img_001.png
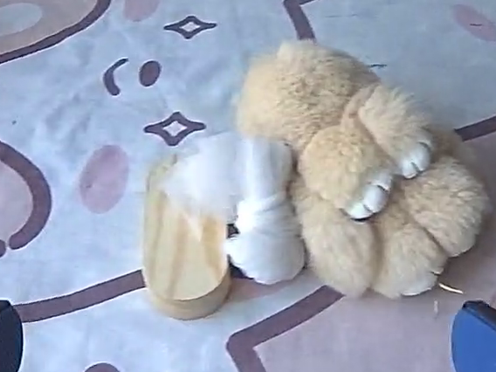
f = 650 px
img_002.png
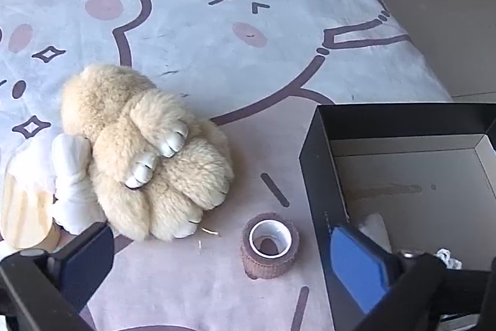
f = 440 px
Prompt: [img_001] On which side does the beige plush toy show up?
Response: Right

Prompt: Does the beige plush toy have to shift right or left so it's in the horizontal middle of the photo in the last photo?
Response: Right

